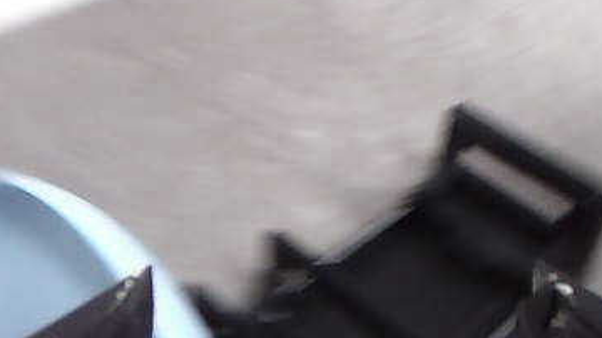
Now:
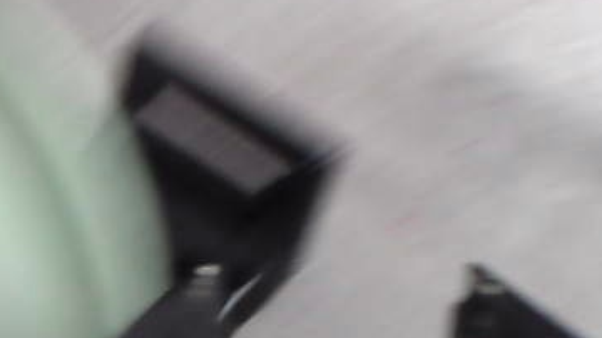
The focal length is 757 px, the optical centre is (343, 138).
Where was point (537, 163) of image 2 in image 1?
out of view
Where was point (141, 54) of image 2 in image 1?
[458, 115]
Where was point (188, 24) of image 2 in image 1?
[475, 98]
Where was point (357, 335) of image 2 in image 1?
out of view
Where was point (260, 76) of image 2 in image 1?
[535, 139]
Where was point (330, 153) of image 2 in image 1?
out of view
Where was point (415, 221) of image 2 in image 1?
out of view
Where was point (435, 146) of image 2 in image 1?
out of view
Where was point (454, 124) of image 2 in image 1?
out of view
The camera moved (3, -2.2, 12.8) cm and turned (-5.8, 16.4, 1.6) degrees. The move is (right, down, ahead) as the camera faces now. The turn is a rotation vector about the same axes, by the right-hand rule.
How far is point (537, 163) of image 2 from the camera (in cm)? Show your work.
Match in image 1: out of view, so can't triangulate
Estimated depth ≈ 50.5 cm
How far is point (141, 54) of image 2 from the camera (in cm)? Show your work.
Match in image 1: (458, 115)
Lens distortion: small
With the camera's turn undone = (458, 115) rotated by (5.8, -16.4, -1.6) degrees = (238, 37)
Shift in x = 238 − 141 = 97 px
Pixels from centre = 238 − 343 = -105 px
Depth = (focal length × move right − pixels from centre × move ahead) ÷ shift = (757 × 3 − (-105) × 12.8) ÷ 97 = (2271 − (-1344)) ÷ 97 = 3615 ÷ 97 = 37.3 cm
